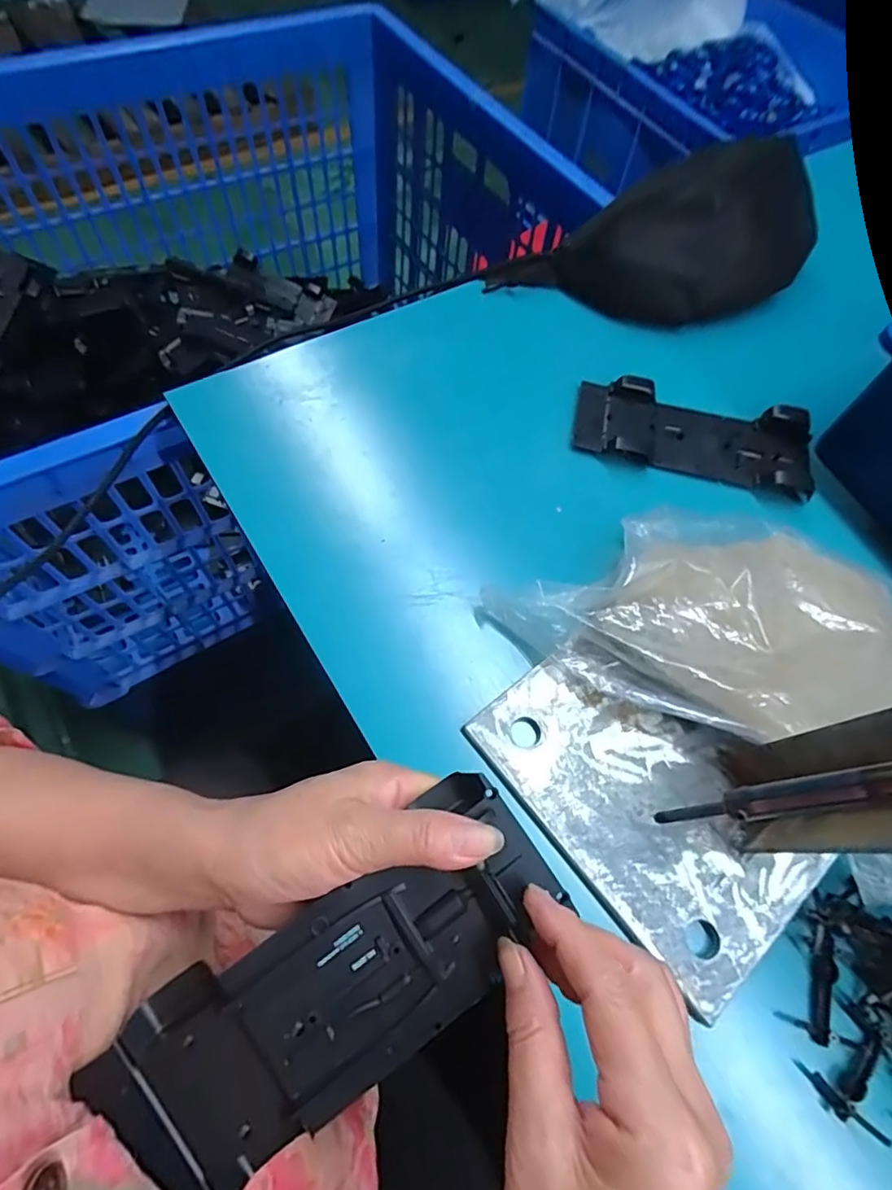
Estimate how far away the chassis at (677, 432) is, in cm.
45.0
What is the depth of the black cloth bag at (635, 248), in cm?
49.9
